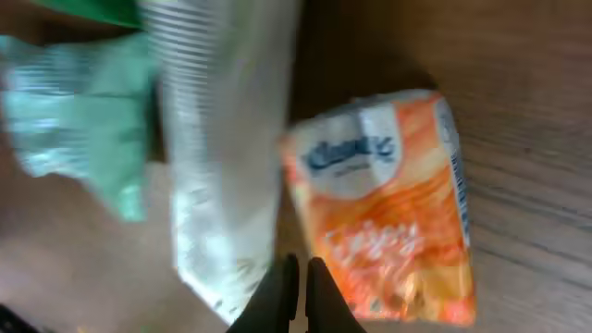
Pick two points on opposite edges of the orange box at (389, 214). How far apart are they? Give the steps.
True size: about 5.3 cm
Opposite edges: (304, 226), (465, 204)
Size in the image = sqrt((465 - 304)^2 + (226 - 204)^2) = 162 px
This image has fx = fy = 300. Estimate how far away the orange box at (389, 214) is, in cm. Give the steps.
Distance = focal length * true size / size in the image = 300 * 5.3 / 162 = 9.8 cm
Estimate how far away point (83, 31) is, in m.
0.167
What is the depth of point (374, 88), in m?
0.110
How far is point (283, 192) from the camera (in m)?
0.143
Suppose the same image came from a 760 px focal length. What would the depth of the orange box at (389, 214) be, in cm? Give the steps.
Distance = focal length * true size / size in the image = 760 * 5.3 / 162 = 24.9 cm
